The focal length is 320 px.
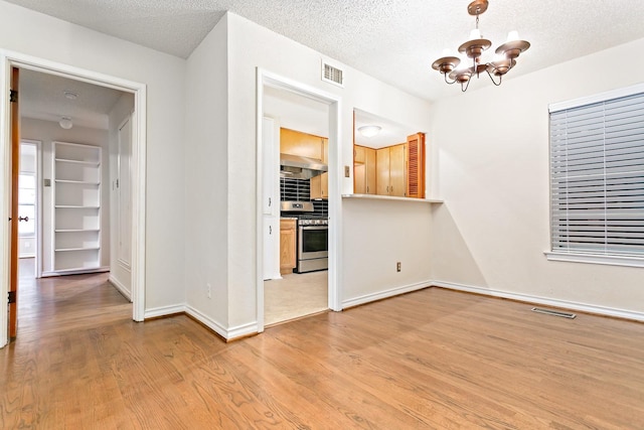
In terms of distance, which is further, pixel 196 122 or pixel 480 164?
pixel 480 164

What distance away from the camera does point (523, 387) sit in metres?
1.76

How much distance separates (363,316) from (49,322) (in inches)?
111

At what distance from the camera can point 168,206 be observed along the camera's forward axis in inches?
121

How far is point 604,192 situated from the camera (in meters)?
3.12

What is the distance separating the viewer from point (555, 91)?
3.38m

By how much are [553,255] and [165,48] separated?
4.41m

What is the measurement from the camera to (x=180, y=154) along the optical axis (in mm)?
3148

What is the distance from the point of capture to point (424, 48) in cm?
302

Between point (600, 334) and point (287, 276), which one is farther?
point (287, 276)

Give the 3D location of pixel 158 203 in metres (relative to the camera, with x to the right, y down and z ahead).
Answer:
(-1.56, -0.11, 3.02)

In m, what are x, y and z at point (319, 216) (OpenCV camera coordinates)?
(-0.05, 0.02, 6.13)

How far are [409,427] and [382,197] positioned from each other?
2424mm

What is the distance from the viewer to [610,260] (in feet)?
9.95

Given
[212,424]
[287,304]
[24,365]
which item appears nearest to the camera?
[212,424]

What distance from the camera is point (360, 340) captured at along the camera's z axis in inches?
95.3

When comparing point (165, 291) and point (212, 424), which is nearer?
point (212, 424)

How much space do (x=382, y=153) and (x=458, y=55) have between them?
3714mm

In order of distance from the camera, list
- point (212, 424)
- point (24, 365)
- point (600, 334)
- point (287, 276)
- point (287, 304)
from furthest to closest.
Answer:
point (287, 276) > point (287, 304) > point (600, 334) > point (24, 365) > point (212, 424)

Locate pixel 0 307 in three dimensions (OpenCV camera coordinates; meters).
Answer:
(-2.28, 0.66, 2.25)

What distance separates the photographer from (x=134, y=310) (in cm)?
289

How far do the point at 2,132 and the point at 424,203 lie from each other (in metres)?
4.20

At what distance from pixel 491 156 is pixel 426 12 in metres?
2.06
